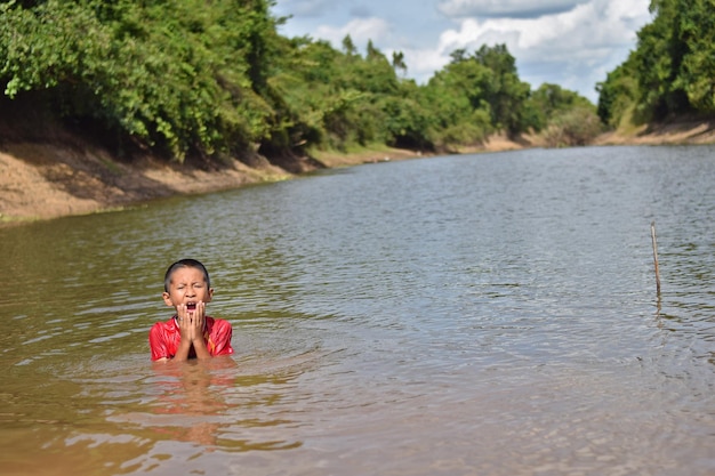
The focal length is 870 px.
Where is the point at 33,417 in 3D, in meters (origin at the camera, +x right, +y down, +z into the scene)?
(-2.17, 1.20, 5.84)

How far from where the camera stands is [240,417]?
5613 millimetres

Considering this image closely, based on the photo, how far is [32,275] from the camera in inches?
528

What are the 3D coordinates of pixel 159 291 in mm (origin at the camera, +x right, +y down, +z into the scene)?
(-2603, 705, 11469)

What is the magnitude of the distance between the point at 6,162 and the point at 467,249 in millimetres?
18138

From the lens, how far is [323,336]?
8.34 meters

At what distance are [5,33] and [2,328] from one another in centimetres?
1523

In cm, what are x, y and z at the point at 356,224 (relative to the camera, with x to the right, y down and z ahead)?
(-1, -31, 1966)

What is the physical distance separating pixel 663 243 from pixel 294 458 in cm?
1003

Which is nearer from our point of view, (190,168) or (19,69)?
(19,69)

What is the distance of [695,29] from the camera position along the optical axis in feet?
222

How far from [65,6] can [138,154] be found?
12684mm

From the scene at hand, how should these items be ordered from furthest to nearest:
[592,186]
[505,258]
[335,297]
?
[592,186] → [505,258] → [335,297]

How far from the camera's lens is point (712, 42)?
6550 centimetres

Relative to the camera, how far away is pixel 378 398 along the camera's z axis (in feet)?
19.5

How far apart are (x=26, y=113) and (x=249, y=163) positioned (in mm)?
20264

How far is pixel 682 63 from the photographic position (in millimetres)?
70438

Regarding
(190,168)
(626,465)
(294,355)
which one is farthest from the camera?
(190,168)

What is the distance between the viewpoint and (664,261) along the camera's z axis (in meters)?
11.6

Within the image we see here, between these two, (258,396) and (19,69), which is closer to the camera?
(258,396)

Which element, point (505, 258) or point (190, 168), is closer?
point (505, 258)

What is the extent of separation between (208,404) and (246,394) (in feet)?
1.14

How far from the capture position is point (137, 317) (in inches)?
387
